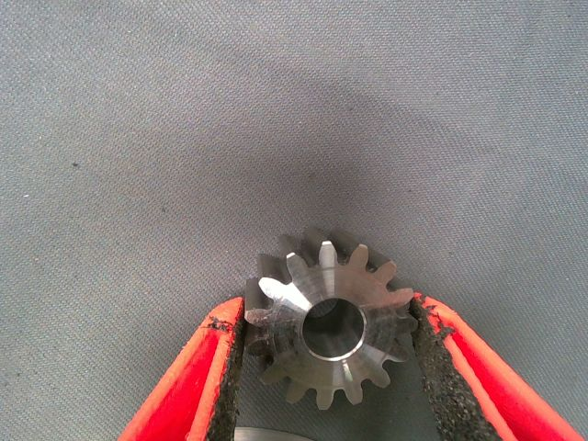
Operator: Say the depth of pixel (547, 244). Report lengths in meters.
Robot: Close to 0.110m.
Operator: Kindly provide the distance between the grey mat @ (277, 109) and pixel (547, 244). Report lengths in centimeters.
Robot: My estimate is 9.3cm.
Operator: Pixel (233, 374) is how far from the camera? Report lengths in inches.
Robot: Close to 3.2in.
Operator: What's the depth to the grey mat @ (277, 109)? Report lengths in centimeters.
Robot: The camera is 9.5cm from the grey mat @ (277, 109).
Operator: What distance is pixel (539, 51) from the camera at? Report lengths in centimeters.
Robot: 10.2cm.
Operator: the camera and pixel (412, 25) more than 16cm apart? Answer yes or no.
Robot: no
